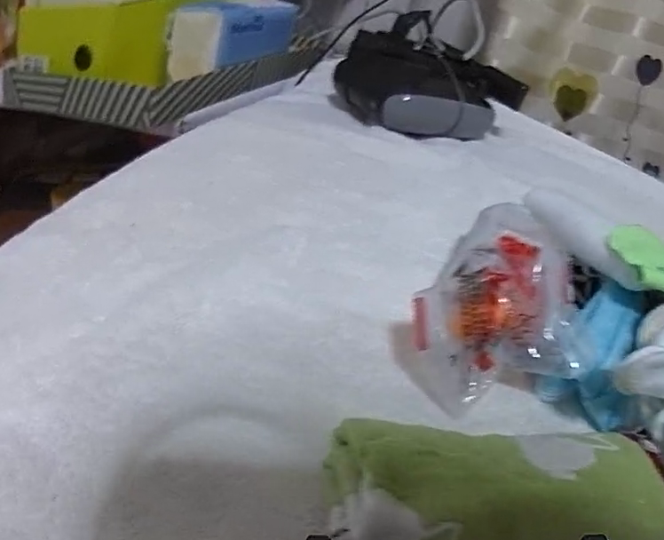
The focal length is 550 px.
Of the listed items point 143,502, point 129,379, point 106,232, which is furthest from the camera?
point 106,232

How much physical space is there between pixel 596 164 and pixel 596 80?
0.206 m

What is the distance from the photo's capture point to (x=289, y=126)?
0.436m

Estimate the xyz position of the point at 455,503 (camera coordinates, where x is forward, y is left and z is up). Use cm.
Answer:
(12.9, -3.1, -6.0)

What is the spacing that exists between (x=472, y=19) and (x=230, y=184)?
0.574 m

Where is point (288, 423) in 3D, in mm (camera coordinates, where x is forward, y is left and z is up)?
(189, 16, -53)

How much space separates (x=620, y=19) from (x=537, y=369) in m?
0.624

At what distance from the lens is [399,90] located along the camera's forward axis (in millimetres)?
440

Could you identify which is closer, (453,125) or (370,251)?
(370,251)

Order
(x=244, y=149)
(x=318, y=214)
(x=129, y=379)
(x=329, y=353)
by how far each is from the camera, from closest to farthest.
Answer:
(x=129, y=379) < (x=329, y=353) < (x=318, y=214) < (x=244, y=149)

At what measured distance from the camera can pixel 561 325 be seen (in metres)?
0.199

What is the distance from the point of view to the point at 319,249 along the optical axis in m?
0.288

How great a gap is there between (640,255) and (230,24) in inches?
16.02

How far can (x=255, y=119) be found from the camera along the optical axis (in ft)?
1.448

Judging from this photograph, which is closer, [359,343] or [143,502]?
[143,502]

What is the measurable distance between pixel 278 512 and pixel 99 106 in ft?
1.334

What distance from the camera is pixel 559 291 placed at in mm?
203

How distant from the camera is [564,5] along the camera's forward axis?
607 mm

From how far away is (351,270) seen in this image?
27.6cm

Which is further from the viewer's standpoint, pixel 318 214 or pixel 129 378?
pixel 318 214

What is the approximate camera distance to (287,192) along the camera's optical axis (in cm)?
33.8

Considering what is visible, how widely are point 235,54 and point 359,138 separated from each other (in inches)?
6.56

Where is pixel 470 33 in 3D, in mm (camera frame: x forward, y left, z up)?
(734, -179, 355)
